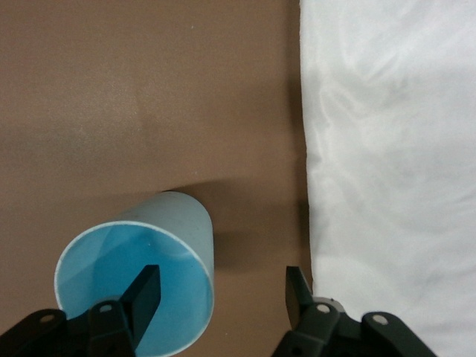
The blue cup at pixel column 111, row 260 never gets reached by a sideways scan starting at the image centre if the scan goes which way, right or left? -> right
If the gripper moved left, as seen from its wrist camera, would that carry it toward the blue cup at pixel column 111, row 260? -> yes
